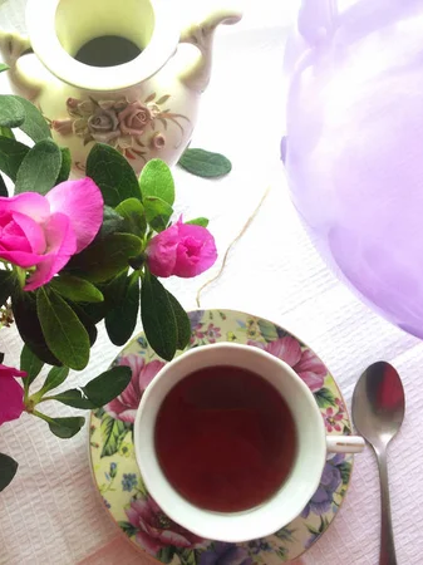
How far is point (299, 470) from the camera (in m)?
0.549
